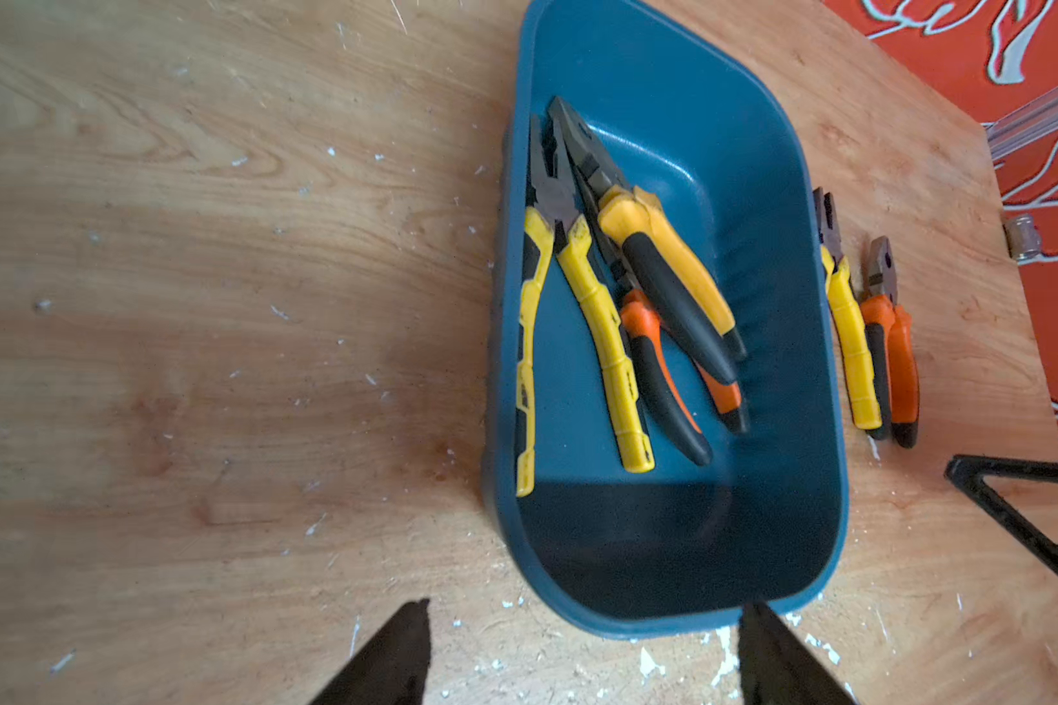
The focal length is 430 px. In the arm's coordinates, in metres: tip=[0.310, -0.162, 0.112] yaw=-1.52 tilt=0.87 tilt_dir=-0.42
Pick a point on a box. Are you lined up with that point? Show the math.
Box: at (690, 120)
Spot straight below the gripper: (465, 571)
Error right in the picture ≈ 0.105 m
Error up in the picture ≈ 0.224 m
Picture right, in the arm's axes = (cos(yaw), sin(yaw)) = (cos(-1.52), sin(-1.52)) = (0.051, -0.999)
Picture up, in the arm's axes = (-sin(yaw), cos(yaw)) = (0.999, 0.051)
Move = error right × picture right + error up × picture up = 0.105 × (0.051, -0.999) + 0.224 × (0.999, 0.051) = (0.229, -0.093) m
Goal = tip + move = (0.310, -0.162) + (0.229, -0.093) = (0.539, -0.255) m
Distance to move = √(0.229² + (-0.093)²) = 0.247 m
Lined up (within 0.02 m)? 0.247 ≥ 0.02, so no
